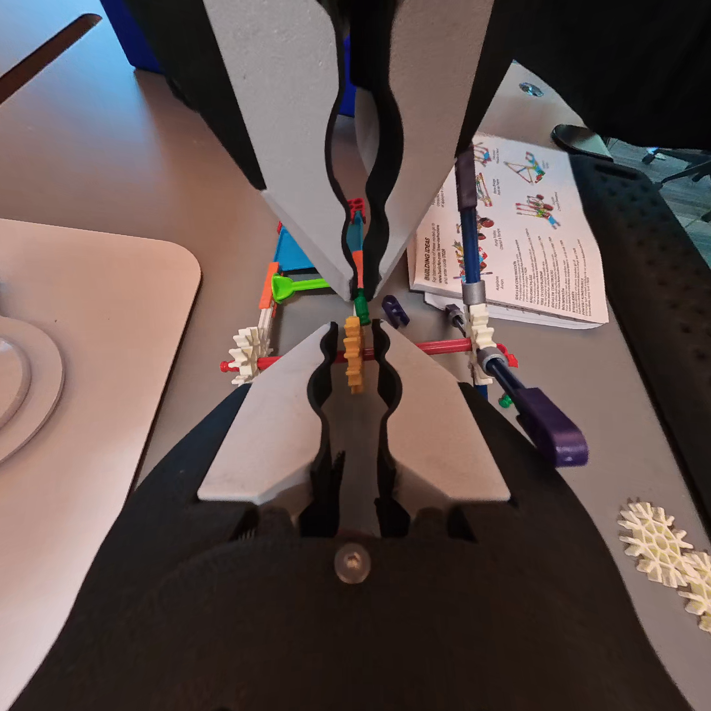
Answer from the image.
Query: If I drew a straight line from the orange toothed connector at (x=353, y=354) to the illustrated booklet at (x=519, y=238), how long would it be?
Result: 188 mm
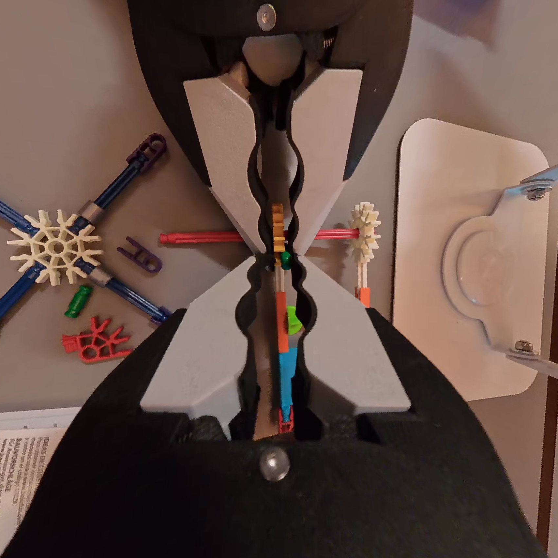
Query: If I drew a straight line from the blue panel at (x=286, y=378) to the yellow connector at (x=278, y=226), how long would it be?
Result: 96 mm
